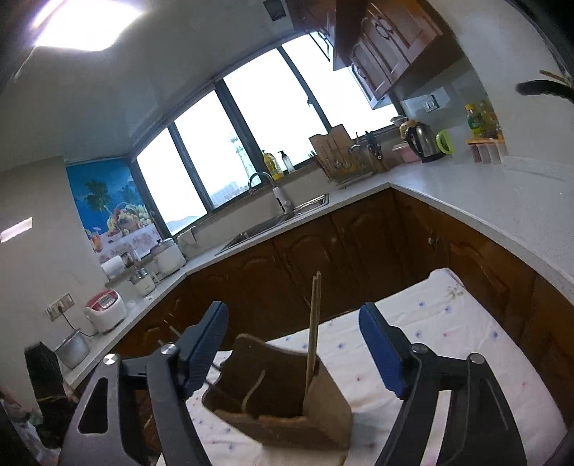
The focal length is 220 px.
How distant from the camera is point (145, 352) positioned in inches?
35.62

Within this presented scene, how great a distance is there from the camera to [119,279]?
53.72 inches

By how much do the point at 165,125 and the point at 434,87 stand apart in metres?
2.348

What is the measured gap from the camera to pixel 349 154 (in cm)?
137.4

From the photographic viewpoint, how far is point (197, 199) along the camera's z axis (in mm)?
2021

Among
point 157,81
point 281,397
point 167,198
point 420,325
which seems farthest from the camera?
point 167,198

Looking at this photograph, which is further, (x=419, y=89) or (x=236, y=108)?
(x=236, y=108)

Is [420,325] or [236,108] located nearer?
[420,325]

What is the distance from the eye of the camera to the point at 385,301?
0.426 meters

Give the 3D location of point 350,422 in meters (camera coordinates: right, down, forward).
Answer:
(0.079, 0.237, 0.217)

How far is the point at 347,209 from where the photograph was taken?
1124 millimetres

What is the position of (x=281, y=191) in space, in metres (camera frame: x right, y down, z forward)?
(-0.071, -0.395, 1.593)

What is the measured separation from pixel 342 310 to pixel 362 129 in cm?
141.1

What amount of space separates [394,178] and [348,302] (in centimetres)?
78.4

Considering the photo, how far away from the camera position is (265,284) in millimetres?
1360

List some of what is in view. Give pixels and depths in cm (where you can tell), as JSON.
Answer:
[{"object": "chopsticks", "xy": [315, 323], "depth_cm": 18.5}, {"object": "white L-shaped countertop", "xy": [484, 208]}, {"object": "sink", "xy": [279, 220]}, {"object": "holder", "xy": [283, 398], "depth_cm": 22.5}]

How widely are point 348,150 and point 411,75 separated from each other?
710 mm

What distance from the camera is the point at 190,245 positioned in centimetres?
199.6
